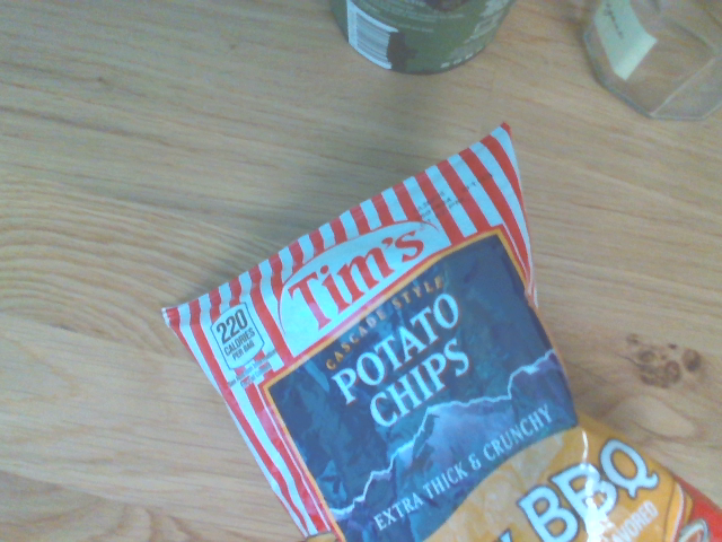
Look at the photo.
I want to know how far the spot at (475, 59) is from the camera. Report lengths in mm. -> 282mm
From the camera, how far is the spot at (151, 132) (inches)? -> 10.5in
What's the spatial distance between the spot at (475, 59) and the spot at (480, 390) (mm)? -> 144mm
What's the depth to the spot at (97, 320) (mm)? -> 253mm
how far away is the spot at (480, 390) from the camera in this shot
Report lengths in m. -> 0.206m
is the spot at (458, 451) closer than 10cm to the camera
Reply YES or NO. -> NO
